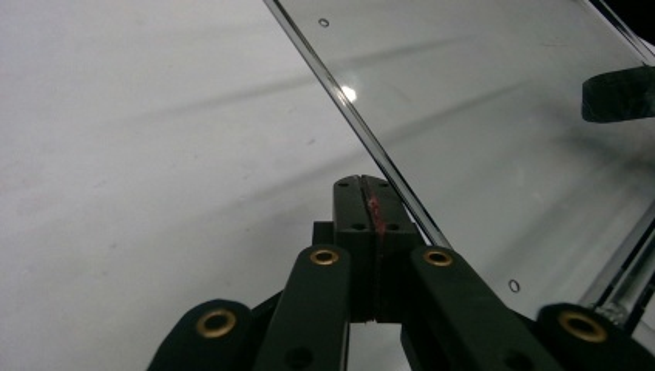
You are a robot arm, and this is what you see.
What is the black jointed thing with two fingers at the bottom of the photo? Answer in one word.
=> Gripper
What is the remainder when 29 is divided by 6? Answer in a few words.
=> The remainder is 5
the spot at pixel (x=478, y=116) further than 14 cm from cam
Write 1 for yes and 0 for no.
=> 1
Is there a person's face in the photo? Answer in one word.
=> No
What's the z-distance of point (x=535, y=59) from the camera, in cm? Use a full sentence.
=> From the lens, point (x=535, y=59) is about 26.5 cm away.
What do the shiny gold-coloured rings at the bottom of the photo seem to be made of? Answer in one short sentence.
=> They seem to be made of metal.
